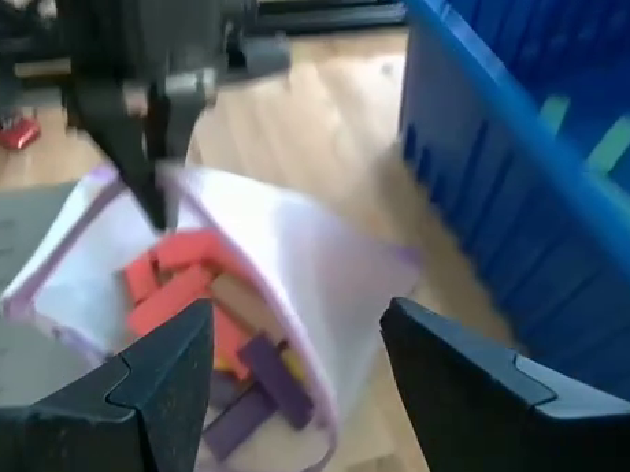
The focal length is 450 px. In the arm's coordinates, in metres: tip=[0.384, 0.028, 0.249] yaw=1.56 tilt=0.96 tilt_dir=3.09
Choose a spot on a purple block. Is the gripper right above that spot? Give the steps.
Purple block: pixel (259, 353)
Spot straight below the gripper: (257, 470)
Gap right in the image ≈ -0.003 m
Gap up in the image ≈ 0.072 m
Image right, in the arm's axes = (cos(yaw), sin(yaw)) = (cos(1.56), sin(1.56)) = (0.011, 1.000)
Image up, in the arm's axes = (-sin(yaw), cos(yaw)) = (-1.000, 0.011)
Move = gap right × image right + gap up × image up = -0.003 × (0.011, 1.000) + 0.072 × (-1.000, 0.011) = (-0.072, -0.002) m
Goal = tip + move = (0.384, 0.028) + (-0.072, -0.002) = (0.312, 0.026) m
Distance to move = √((-0.072)² + (-0.002)²) = 0.072 m
Lined up (within 0.02 m)? 0.072 ≥ 0.02, so no
